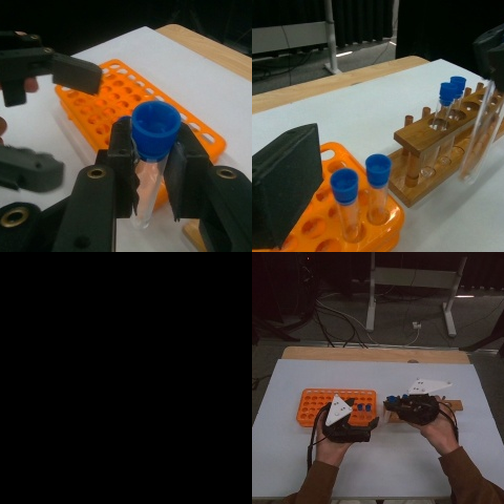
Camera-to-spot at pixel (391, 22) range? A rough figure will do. 2.5 m
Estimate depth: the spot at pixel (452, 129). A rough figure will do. 0.2 m
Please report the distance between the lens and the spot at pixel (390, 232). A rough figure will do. 0.2 m
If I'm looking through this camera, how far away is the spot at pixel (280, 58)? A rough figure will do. 2.1 m
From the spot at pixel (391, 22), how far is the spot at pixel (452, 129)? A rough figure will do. 2.6 m
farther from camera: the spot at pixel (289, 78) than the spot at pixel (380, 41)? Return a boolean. false
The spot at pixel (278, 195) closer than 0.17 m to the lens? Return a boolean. true
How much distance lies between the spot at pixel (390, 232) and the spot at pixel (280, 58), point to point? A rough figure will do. 2.2 m
